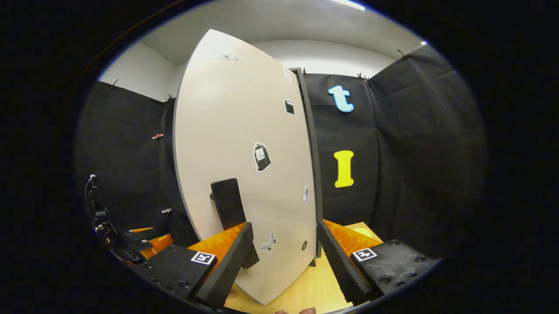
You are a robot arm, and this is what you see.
The camera is separated from the spot at (301, 145) by 36.1 centimetres.
The scene depth at the spot at (316, 78) is 90.9 centimetres.
As the crow flies, the spot at (301, 145) to the spot at (347, 108) is 80.6 centimetres.
From the viewpoint of this photo, the spot at (323, 76) is 90.8 centimetres away.
The z-distance from the camera to the spot at (321, 177) is 95.2 centimetres.
Straight-line distance, the spot at (316, 78) to the spot at (323, 76): 7.5 centimetres.
The camera's distance to the spot at (347, 108) comes out to 89.9 centimetres.
The Euclidean distance from the spot at (307, 83) to the spot at (320, 145) measures 56.3 centimetres.
